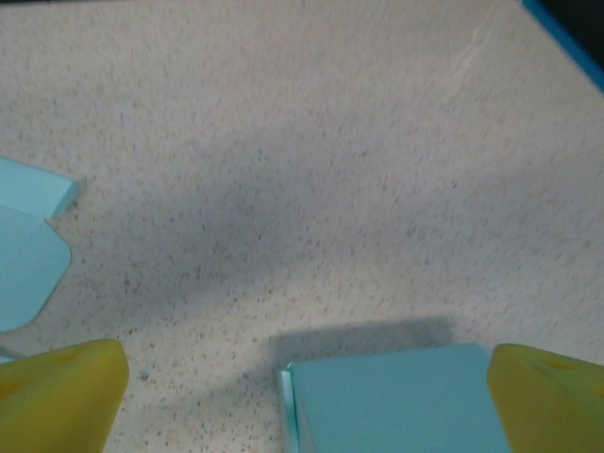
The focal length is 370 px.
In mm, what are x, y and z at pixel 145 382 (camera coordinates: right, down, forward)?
(-111, 112, 260)

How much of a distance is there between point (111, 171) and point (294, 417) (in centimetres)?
25.7

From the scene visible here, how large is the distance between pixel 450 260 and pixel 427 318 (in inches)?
2.56

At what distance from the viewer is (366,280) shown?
1.063ft

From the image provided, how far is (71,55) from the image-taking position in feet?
1.25

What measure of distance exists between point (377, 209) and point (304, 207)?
0.07 metres

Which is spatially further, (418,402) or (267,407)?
(267,407)

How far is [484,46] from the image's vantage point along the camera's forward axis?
514 millimetres

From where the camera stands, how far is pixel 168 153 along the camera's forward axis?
347 millimetres

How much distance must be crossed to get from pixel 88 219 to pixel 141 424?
16.7cm

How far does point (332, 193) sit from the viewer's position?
0.36 m

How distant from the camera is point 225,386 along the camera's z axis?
268 mm

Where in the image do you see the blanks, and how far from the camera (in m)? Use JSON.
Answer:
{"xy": [28, 249], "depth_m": 0.284}

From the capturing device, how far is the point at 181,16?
43.5 centimetres

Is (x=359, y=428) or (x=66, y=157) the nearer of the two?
(x=359, y=428)

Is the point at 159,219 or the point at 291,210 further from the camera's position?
the point at 291,210

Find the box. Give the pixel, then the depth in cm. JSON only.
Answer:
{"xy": [396, 401], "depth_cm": 21.8}

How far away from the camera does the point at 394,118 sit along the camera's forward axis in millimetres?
419

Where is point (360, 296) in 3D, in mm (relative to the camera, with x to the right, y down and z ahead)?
(51, 61, 317)
